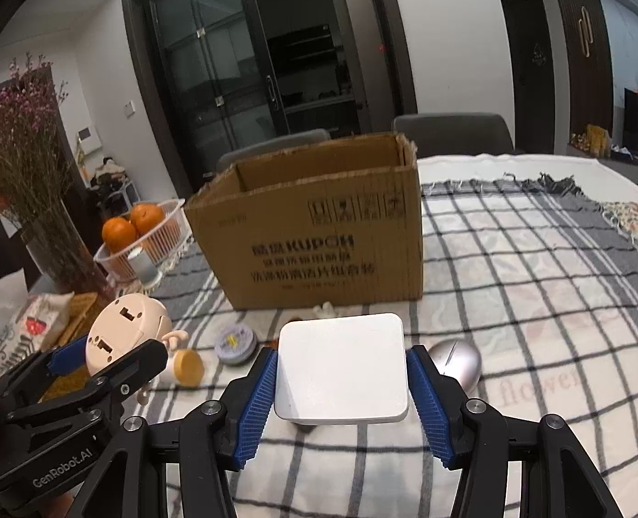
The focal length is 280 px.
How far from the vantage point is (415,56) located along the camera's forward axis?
1111 mm

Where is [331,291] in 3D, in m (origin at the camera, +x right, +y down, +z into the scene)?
(0.013, 0.035, 0.298)

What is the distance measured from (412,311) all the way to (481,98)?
1.504 metres

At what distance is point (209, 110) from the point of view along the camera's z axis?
1497mm

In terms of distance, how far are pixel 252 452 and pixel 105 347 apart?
0.396ft

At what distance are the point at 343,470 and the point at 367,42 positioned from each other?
1830 millimetres

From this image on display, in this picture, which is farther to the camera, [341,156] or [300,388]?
[341,156]

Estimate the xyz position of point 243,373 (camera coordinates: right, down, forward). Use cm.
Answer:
(-8.0, 11.7, 27.0)

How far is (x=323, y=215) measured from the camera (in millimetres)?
240

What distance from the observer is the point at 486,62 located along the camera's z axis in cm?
103.6

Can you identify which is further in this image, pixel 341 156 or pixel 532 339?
pixel 341 156

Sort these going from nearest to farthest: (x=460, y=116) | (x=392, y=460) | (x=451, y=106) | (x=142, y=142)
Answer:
(x=392, y=460) < (x=460, y=116) < (x=451, y=106) < (x=142, y=142)

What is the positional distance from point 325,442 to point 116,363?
0.168 m

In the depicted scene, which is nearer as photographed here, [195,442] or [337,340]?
[195,442]

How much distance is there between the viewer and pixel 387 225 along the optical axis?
0.235 meters

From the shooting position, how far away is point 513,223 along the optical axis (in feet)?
1.187

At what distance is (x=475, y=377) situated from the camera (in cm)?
18.1

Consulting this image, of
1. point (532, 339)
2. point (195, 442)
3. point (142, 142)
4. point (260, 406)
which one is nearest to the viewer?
point (195, 442)

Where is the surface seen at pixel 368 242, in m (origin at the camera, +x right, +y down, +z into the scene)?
(0.044, -0.015, 0.249)

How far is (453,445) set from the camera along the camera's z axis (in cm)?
5.6

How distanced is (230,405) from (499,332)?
0.840 ft

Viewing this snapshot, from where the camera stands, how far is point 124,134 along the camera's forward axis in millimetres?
1478

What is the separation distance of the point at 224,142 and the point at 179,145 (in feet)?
1.142
